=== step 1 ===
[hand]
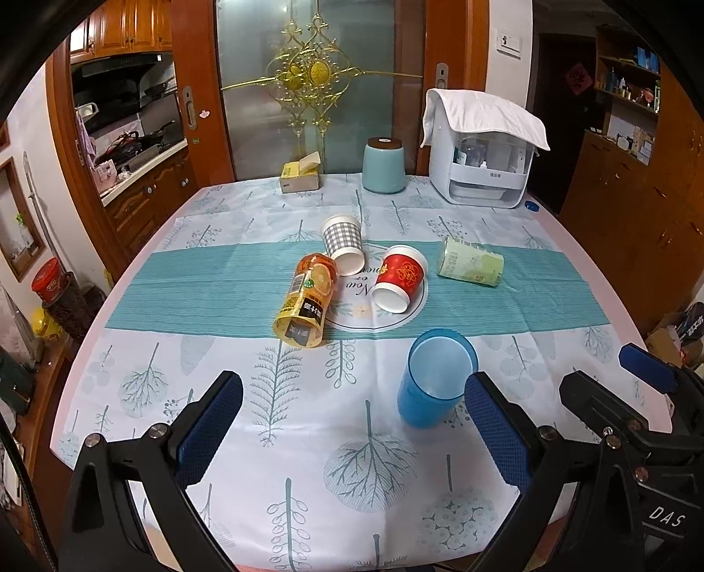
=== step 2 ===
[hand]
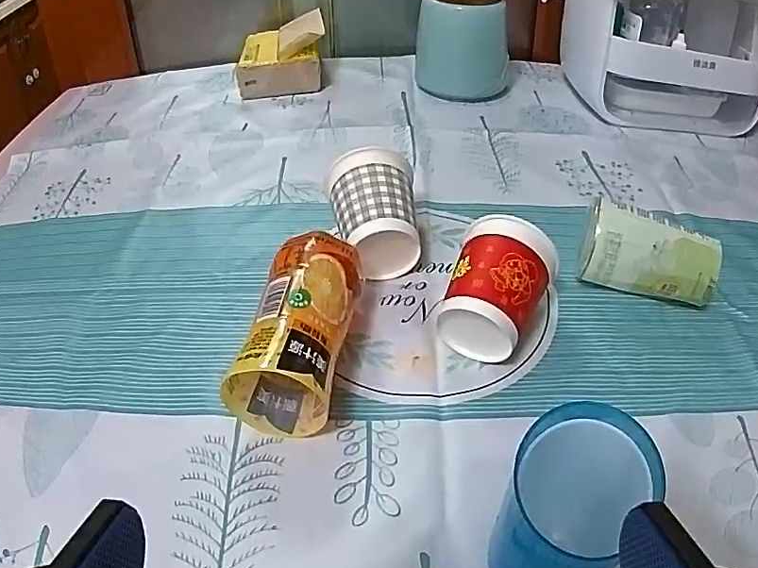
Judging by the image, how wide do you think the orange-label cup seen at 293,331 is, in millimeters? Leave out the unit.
54
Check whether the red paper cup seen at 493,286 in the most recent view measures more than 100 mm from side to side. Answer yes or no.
No
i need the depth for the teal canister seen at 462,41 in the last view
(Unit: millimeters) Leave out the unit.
584
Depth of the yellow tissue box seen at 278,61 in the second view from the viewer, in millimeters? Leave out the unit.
630
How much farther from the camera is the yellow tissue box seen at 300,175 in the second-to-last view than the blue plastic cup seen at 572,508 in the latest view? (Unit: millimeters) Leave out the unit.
436
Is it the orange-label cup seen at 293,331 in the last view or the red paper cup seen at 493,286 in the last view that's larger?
orange-label cup
